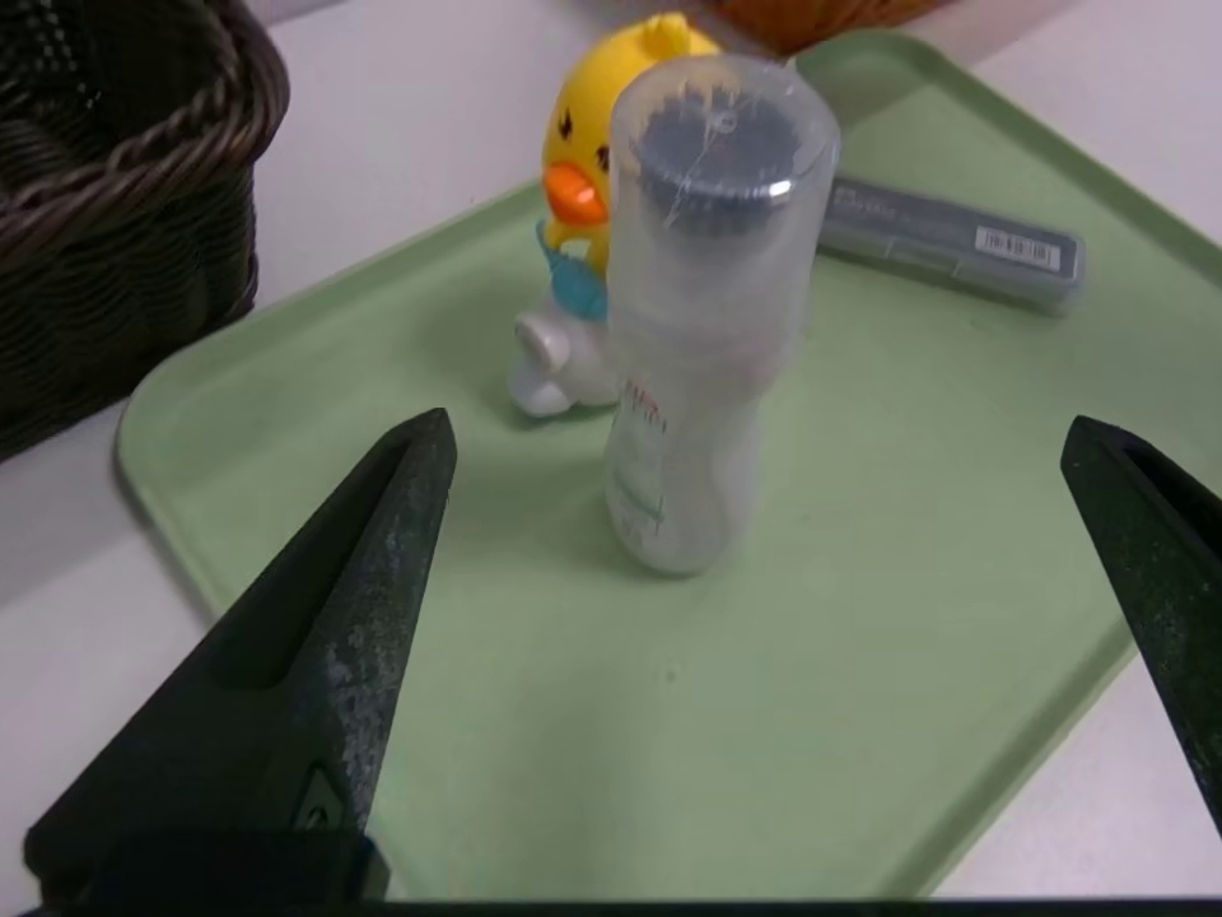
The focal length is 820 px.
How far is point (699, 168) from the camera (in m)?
0.130
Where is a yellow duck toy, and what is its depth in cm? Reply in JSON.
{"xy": [565, 377], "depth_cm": 25.3}
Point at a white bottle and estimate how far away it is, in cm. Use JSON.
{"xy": [723, 142], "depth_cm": 13.3}
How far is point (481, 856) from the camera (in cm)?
21.1
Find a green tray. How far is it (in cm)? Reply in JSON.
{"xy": [763, 727], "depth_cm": 23.5}
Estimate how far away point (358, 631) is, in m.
0.086
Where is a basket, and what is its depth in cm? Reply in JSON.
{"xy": [78, 112], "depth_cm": 31.2}
